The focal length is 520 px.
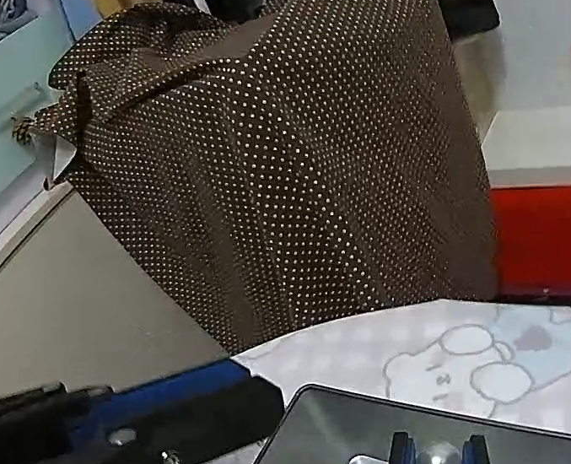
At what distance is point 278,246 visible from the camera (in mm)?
683

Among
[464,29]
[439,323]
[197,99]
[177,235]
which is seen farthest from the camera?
[464,29]

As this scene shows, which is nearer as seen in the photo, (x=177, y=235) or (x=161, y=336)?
(x=177, y=235)

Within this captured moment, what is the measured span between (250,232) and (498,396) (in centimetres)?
52.5

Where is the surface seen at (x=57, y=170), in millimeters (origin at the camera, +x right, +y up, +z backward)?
(-412, 120, -867)

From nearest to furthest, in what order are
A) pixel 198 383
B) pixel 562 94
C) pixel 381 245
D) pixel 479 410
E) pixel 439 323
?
pixel 198 383 → pixel 479 410 → pixel 439 323 → pixel 381 245 → pixel 562 94

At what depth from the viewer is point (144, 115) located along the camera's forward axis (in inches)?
28.48

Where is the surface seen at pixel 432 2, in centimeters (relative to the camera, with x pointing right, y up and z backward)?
(22.3, 40.0, -81.0)

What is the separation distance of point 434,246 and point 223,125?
1.356 ft

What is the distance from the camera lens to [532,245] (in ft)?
3.284

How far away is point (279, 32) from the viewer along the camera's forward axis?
636 mm

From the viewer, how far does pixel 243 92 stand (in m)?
0.595

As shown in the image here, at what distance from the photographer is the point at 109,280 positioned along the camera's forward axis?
36.37 inches

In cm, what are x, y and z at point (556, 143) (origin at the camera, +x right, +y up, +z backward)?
(55.8, 20.6, -99.0)

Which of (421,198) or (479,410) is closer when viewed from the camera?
(479,410)

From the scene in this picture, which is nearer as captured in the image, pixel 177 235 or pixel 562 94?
pixel 177 235

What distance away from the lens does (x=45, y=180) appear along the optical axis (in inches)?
35.60

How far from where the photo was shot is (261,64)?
0.600 m

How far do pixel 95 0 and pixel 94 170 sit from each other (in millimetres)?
342

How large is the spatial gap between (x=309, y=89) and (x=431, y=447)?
1.683 ft

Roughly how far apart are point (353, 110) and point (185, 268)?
1.434ft

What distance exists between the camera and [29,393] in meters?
0.154

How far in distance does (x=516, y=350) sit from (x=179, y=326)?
86.0 centimetres
